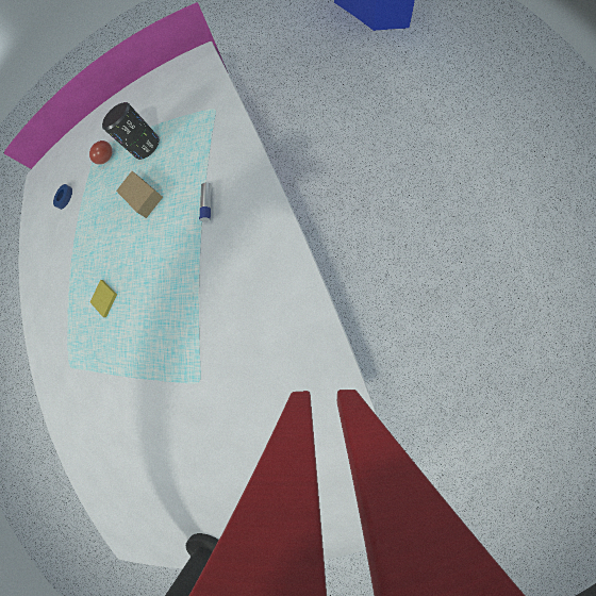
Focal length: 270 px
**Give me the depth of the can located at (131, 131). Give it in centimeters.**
36.6 cm

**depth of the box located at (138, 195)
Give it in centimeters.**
40.3 cm

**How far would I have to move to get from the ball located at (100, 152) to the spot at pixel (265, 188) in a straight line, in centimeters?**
39.8 cm

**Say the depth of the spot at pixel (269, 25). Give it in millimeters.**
1245 mm

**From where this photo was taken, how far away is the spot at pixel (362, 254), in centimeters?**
101.3 cm

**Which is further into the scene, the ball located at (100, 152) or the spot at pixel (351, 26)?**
the spot at pixel (351, 26)

